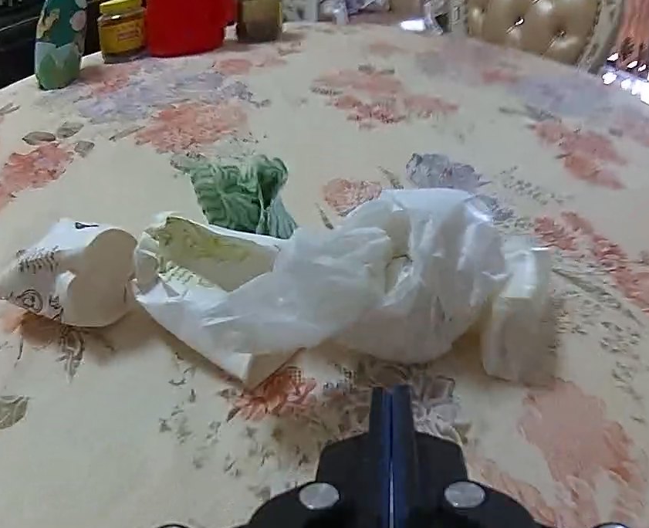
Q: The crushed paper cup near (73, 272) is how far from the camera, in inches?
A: 8.2 inches
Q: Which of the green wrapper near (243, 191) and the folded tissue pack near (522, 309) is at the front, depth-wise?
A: The folded tissue pack
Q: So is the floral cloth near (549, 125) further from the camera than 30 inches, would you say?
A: No
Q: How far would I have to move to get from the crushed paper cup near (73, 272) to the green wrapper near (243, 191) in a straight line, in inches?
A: 3.6 inches
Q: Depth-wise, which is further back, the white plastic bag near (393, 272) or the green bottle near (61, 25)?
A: The green bottle
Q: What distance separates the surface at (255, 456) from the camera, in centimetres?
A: 17.6 centimetres
